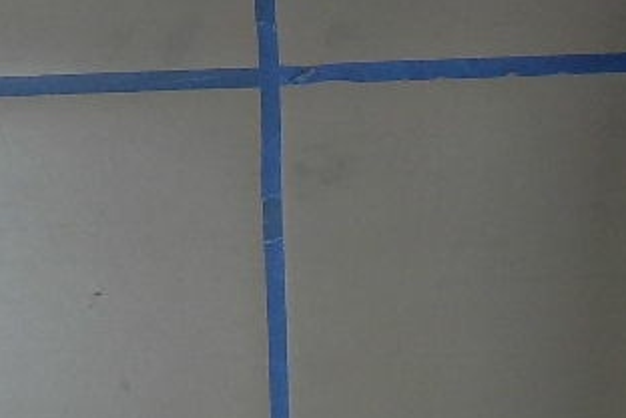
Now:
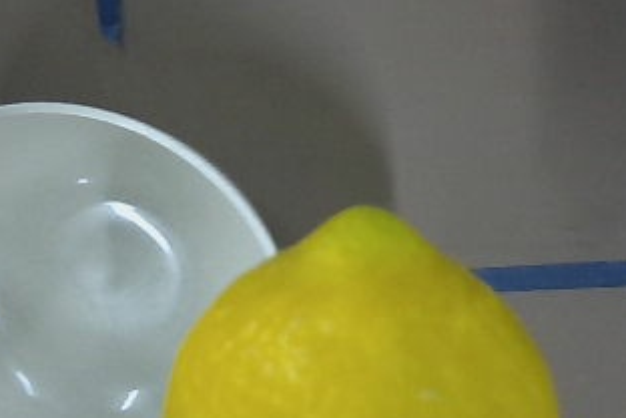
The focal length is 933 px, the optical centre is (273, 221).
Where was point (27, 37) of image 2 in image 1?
out of view
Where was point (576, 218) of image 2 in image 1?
[101, 37]
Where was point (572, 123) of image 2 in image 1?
out of view
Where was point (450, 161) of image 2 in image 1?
out of view
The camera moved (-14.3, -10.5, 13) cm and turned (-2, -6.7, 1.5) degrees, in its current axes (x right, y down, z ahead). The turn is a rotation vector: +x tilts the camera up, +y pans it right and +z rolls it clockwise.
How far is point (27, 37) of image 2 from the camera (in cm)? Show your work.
In image 1: out of view, so can't triangulate
Estimated depth ≈ 34.4 cm
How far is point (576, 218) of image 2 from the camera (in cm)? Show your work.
In image 1: (101, 37)
Lens distortion: small
With the camera's turn undone = (101, 37) rotated by (2, 6.7, -1.5) degrees = (206, 9)
Disparity in x = 206 - 576 = -370 px
Pixels from centre = 206 - 273 = -67 px
Depth = (focal length * move right - pixels from centre * move ahead) / disparity = (933 * (-14.3) - (-67) * 13) / (-370) = (-13341.9 - (-871)) / (-370) = -12470.9 / (-370) = 33.7 cm
